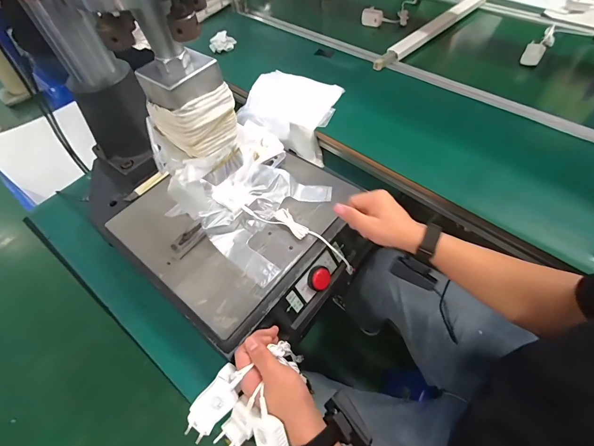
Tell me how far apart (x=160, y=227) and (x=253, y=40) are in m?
0.727

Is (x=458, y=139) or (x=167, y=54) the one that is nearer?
(x=167, y=54)

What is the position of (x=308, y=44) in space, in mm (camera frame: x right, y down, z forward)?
(35, -535, 947)

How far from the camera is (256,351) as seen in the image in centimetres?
41.9

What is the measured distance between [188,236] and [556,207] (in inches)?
26.06

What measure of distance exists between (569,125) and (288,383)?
0.729 metres

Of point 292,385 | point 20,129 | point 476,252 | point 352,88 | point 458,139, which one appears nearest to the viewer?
point 292,385

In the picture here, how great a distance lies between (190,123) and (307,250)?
26.9cm

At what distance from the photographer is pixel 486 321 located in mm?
584

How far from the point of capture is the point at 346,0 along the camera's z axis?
1161mm

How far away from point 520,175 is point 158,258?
70.9 centimetres

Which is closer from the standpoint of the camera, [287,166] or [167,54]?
[167,54]

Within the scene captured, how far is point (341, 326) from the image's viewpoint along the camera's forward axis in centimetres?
118.9

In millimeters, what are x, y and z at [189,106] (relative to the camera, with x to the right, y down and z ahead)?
(-128, -140, 379)

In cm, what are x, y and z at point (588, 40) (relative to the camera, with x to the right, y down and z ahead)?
(75.6, -47.3, 82.2)

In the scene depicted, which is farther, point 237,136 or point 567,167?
point 567,167

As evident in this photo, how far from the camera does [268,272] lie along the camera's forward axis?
513mm

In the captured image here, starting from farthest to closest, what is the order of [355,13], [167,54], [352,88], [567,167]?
[355,13], [352,88], [567,167], [167,54]

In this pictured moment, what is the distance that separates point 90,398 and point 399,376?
1055 millimetres

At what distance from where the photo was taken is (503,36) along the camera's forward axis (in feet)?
3.125

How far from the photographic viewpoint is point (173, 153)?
44.0 centimetres

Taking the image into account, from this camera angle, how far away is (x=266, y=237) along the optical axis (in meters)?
0.556

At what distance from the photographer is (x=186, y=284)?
513 mm
